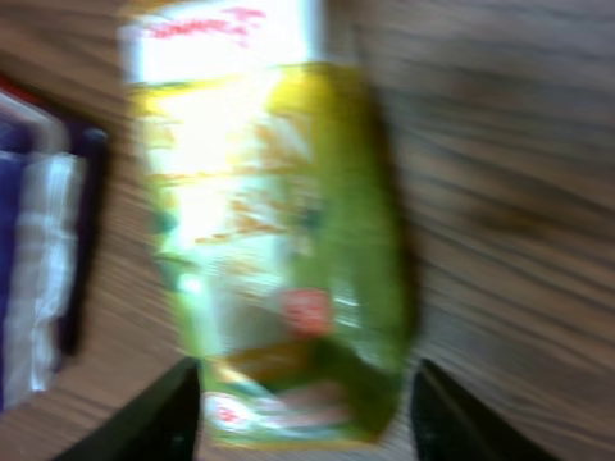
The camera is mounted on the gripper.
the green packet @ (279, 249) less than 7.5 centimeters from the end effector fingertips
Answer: yep
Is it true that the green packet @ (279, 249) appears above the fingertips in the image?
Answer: yep
